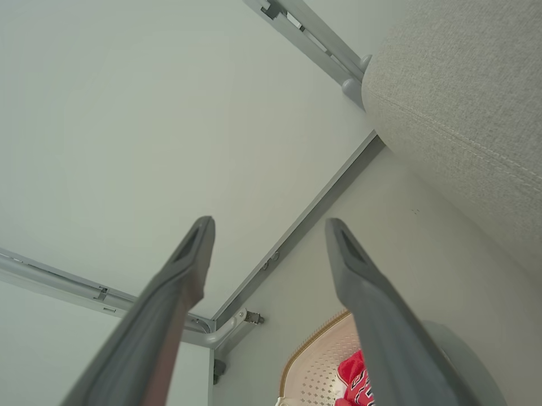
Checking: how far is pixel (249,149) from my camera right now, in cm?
approximately 76.3 cm
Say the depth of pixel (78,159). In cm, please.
approximately 70.4 cm
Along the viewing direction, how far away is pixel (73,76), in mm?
approximately 610 mm
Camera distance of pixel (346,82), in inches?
approximately 27.5 in
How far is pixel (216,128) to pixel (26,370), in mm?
approximately 747 mm
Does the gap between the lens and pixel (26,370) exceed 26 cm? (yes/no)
yes
